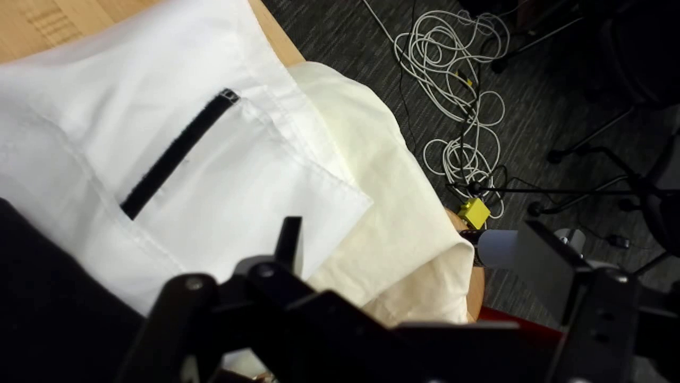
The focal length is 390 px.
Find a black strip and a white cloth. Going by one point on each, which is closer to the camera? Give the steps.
Black strip: pixel (177, 153), depth ≈ 22.1 cm
White cloth: pixel (239, 186), depth ≈ 24.4 cm
Comparison: 22.1 < 24.4
Closer: black strip
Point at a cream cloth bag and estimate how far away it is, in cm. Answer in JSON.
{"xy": [372, 159], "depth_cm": 33.5}
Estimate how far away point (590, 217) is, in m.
1.968
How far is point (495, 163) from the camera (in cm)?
170.6
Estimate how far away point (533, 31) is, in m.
1.724
